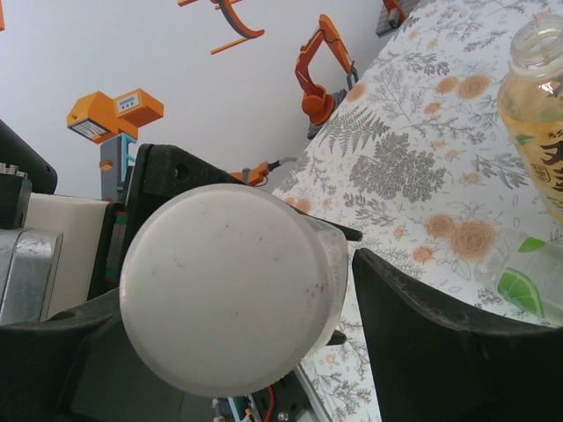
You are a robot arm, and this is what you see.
> Compared with the short green-tinted bottle, which side is the whitish bottle cap at pixel (224, 291) on in the image, left or right? Return JSON.
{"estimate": "left"}
> So if the arm pushes the gripper 11 cm forward, do the fingertips end up past the short green-tinted bottle or not? Return JSON.
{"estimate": true}
> In this wrist-camera image, is the whitish bottle cap at pixel (224, 291) farther from the camera than the short green-tinted bottle or closer to it? Return JSON.
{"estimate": "closer"}
